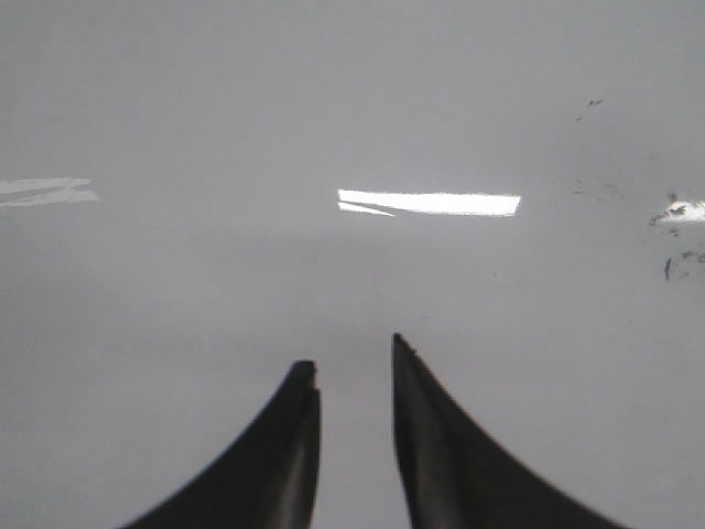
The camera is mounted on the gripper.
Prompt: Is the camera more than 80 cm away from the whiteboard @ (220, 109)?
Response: no

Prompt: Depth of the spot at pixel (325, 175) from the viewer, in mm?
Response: 369 mm

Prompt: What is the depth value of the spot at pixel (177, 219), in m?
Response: 0.377 m

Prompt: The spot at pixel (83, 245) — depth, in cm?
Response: 38.3 cm

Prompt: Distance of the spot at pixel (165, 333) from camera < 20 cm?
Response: no

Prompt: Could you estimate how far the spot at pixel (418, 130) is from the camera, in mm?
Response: 364 mm

